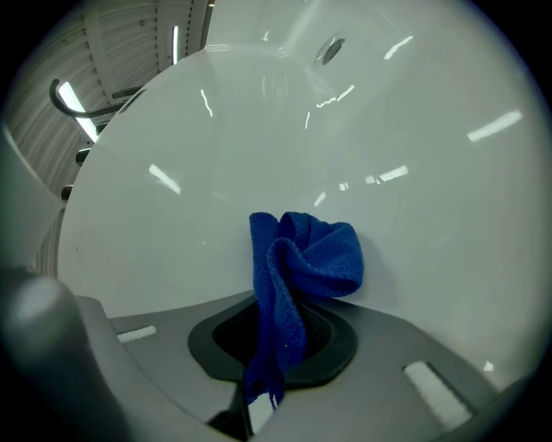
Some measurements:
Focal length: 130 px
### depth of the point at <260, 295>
around 8.0 cm

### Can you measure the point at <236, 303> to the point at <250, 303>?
around 0.9 cm

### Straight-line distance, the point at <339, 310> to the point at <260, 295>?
around 5.0 cm

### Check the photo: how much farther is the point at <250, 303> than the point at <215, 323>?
around 2.3 cm

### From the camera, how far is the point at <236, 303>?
around 7.3 cm

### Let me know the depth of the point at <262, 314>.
around 7.7 cm

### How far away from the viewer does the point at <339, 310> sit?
around 6.3 cm

